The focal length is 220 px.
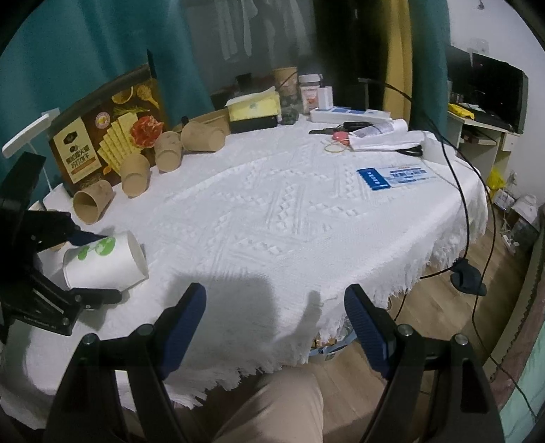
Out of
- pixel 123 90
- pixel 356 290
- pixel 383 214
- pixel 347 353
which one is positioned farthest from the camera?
pixel 347 353

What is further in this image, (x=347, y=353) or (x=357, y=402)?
(x=347, y=353)

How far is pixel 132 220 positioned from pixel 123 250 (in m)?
0.165

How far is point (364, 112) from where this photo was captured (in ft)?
1.469

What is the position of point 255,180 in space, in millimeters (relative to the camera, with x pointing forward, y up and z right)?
(327, 62, -26)

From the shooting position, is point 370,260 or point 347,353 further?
point 347,353

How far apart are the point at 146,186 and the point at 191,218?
182mm

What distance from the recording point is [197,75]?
475 mm

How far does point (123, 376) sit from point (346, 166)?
1.294 feet

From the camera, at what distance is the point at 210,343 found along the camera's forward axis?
0.509 feet

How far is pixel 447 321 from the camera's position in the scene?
0.696 m

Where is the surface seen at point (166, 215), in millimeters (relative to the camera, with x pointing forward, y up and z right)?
(300, 10, -160)

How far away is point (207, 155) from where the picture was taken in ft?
1.484

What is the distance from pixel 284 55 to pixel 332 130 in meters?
0.937

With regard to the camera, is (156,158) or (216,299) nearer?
(216,299)

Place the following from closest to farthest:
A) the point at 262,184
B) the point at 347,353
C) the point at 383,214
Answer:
the point at 383,214 → the point at 262,184 → the point at 347,353

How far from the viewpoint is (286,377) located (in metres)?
0.279

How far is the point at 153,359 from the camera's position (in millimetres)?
57

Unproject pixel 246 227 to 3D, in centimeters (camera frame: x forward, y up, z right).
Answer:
(25.3, -0.7, -3.0)

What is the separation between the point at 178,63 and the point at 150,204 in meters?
0.406

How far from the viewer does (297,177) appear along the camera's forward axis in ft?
1.039

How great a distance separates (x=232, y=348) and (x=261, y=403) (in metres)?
0.172

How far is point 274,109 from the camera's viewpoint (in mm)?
479
